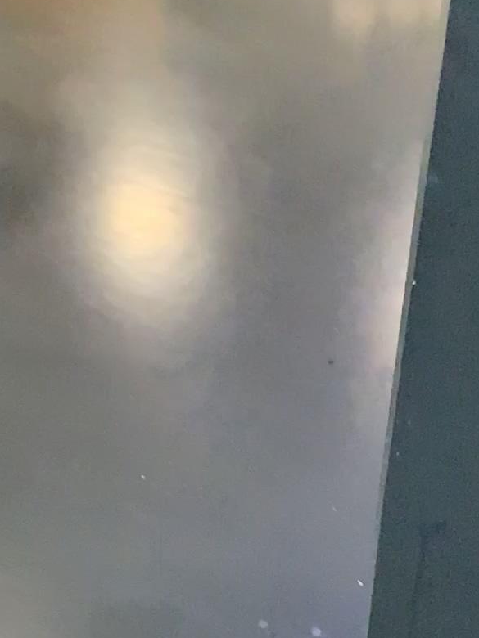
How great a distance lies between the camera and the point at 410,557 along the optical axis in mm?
980

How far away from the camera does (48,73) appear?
3.20 meters

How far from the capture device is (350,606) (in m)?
1.75

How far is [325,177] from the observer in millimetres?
2782

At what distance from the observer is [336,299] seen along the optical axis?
238 centimetres

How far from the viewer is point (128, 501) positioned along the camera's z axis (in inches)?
75.5

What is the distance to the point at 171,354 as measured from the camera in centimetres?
223

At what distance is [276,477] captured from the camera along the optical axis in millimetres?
1977
